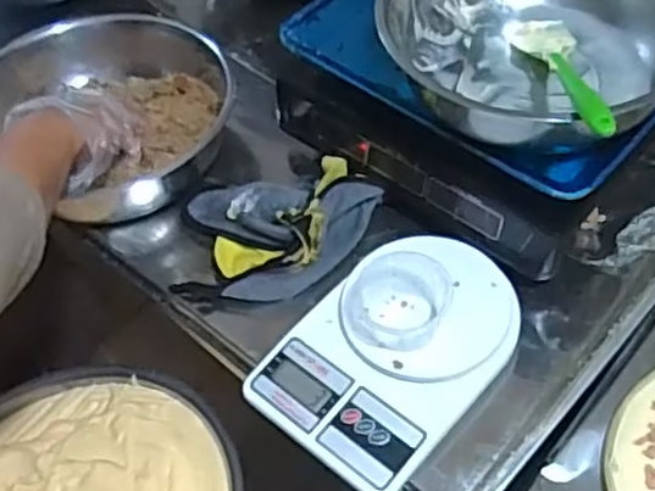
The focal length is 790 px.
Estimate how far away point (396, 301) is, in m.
0.607
